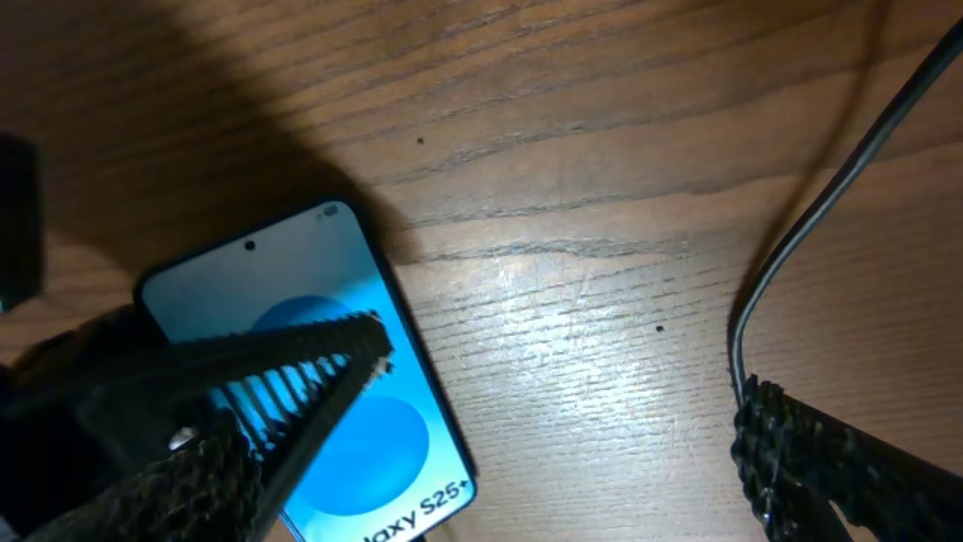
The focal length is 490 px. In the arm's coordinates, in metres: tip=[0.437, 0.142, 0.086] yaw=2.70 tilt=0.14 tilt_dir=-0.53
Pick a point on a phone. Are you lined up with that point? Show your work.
Phone: pixel (303, 271)
Where the gripper would land: (513, 262)
Error right in the picture ≈ -0.072 m
Error up in the picture ≈ 0.000 m
Picture right, in the arm's axes = (cos(yaw), sin(yaw)) = (cos(2.70), sin(2.70)) = (-0.904, 0.427)
Picture up, in the arm's axes = (-sin(yaw), cos(yaw)) = (-0.427, -0.904)
Move = error right × picture right + error up × picture up = -0.072 × (-0.904, 0.427) + 0.000 × (-0.427, -0.904) = (0.065, -0.031) m
New position = tip + move = (0.437, 0.142) + (0.065, -0.031) = (0.502, 0.111) m
Distance to move = √(0.065² + (-0.031)²) = 0.072 m
Lined up (within 0.02 m)? 0.072 ≥ 0.02, so no
